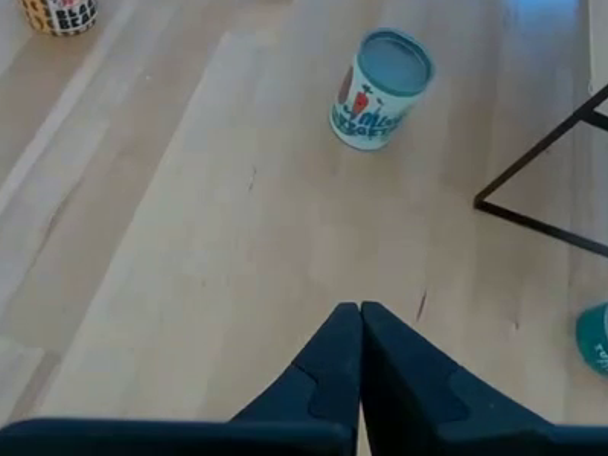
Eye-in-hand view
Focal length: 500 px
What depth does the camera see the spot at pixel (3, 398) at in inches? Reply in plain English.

12.1 in.

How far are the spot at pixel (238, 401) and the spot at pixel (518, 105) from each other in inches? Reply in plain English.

The distance is about 16.6 in.

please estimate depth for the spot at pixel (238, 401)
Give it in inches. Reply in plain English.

13.4 in.

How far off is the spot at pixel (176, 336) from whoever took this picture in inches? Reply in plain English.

It's 13.7 in away.

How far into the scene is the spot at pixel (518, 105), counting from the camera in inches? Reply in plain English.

Somewhere near 20.9 in.

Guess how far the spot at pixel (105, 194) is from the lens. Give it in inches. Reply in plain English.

Roughly 14.9 in from the viewpoint.

